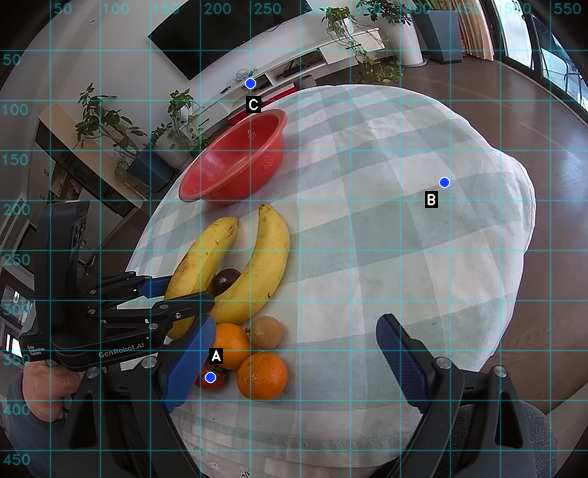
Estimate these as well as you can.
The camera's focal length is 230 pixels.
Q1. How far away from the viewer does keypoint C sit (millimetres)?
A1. Approximately 1694 mm.

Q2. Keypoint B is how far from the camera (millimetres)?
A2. Approximately 161 mm.

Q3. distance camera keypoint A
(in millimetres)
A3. Approximately 159 mm.

